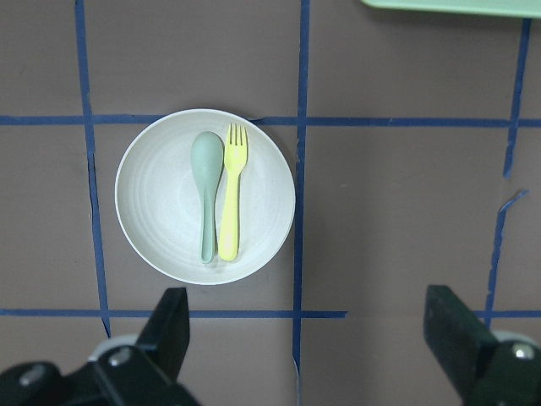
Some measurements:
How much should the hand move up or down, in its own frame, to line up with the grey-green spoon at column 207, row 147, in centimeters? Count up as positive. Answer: 3.9
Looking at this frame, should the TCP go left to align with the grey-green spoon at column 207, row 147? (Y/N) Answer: Y
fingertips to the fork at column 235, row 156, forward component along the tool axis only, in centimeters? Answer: 28.9
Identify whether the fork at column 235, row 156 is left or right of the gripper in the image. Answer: left
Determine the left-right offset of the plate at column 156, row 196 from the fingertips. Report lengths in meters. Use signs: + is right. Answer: -0.158
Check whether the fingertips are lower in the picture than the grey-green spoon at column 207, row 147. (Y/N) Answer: Y
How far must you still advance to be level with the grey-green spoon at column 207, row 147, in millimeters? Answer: 291
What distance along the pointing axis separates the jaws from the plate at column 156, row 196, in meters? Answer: 0.297
